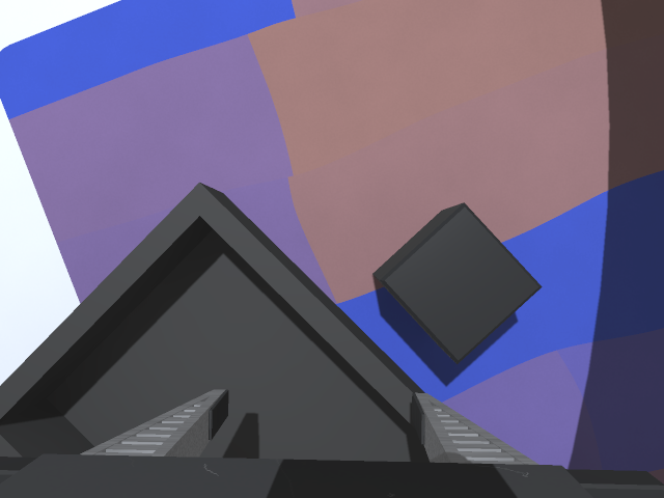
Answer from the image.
is the tray near <206, 340> behind point <473, 341> depth-wise
Answer in JSON.
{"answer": true}

In terms of distance to the camera, which is greater: point <3, 263> or the cube near <457, 280>? Answer in JSON.
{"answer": "point <3, 263>"}

distance the tray near <206, 340> and point <588, 232>
(Unit: centimetres) No need to be exact. Answer in JSON.
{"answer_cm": 16}

How far back from the lens is point <23, 18>? (Unit: centimetres) No need to be exact. Answer in JSON.
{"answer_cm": 20}

Compare point <522, 155> with point <387, 394>: which one is closer to the camera? Answer in JSON.
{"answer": "point <387, 394>"}

In the actual world, point <387, 394> is how far from the cube near <457, 280>? (Unit: centimetres) No need to be exact. Answer in JSON.
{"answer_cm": 4}

